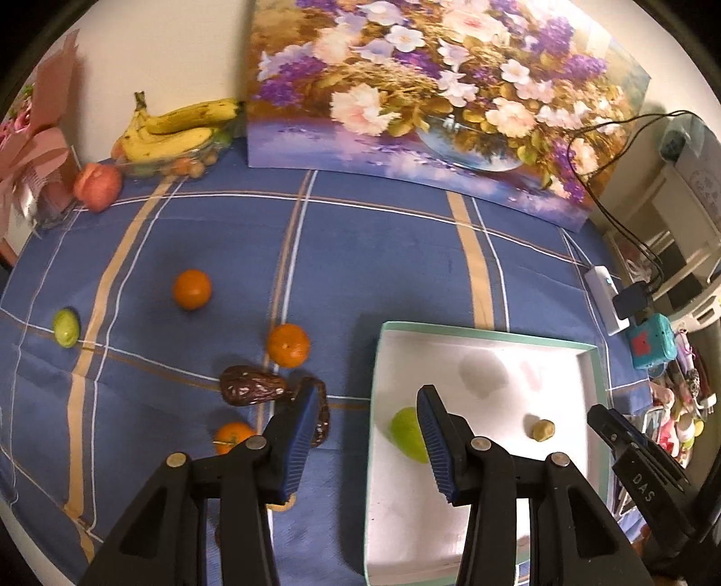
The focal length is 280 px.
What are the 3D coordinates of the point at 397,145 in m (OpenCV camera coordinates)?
(0.043, -0.227, 0.315)

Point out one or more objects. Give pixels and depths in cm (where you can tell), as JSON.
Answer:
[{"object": "small yellowish fruit", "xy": [542, 429], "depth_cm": 21.6}, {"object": "flower painting", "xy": [428, 90], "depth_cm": 25.0}, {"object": "small green fruit", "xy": [66, 328]}, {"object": "red apple", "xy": [97, 187]}]

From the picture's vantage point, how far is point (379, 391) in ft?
0.752

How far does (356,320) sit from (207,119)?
0.340 metres

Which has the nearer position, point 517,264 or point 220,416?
point 220,416

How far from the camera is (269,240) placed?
0.904 feet

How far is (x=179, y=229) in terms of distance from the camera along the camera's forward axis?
0.265m

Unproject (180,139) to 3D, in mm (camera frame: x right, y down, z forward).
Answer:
(-252, -242, 258)

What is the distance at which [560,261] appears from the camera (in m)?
0.355

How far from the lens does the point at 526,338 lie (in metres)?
0.249

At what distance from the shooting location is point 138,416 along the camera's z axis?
0.177 m

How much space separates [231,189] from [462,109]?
317 millimetres

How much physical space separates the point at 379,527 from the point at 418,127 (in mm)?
437

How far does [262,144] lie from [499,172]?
34.1 centimetres

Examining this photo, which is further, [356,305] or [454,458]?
[356,305]

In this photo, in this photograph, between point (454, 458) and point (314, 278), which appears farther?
point (314, 278)

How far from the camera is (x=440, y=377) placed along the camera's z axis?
243 mm

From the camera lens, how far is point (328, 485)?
19.0 centimetres
